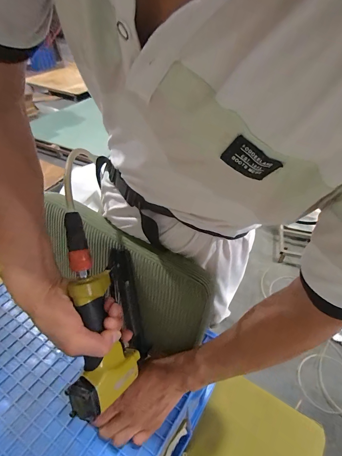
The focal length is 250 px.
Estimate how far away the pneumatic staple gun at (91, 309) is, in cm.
37.8
